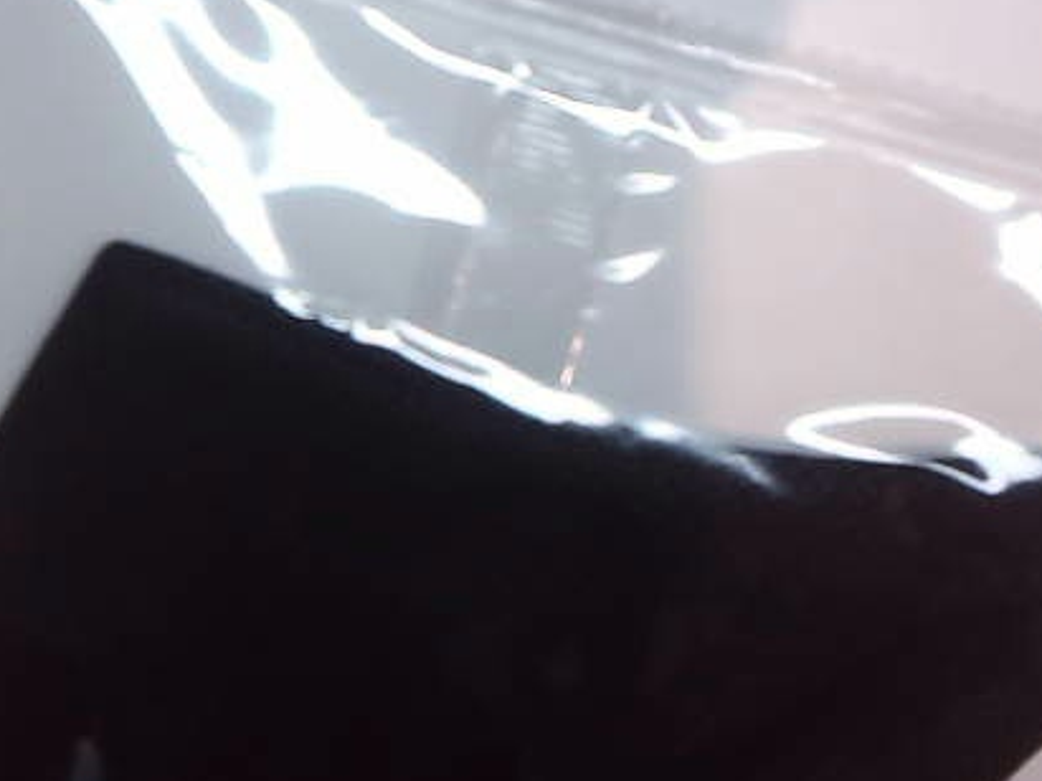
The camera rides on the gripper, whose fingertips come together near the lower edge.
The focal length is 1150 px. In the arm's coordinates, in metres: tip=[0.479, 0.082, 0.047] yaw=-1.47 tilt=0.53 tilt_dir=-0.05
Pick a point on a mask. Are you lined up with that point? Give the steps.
Mask: pixel (518, 658)
Spot straight below the gripper: (298, 759)
Gap right in the image ≈ 0.019 m
Gap up in the image ≈ 0.008 m
Image right, in the arm's axes = (cos(yaw), sin(yaw)) = (cos(-1.47), sin(-1.47)) = (0.101, -0.995)
Image up, in the arm's axes = (-sin(yaw), cos(yaw)) = (0.995, 0.101)
Move = gap right · image right + gap up · image up = 0.019 · (0.101, -0.995) + 0.008 · (0.995, 0.101) = (0.010, -0.018) m
Target = tip + move = (0.479, 0.082) + (0.010, -0.018) = (0.489, 0.064) m
Distance to move = √(0.010² + (-0.018)²) = 0.021 m
Lined up (within 0.02 m)? 0.021 ≥ 0.02, so no
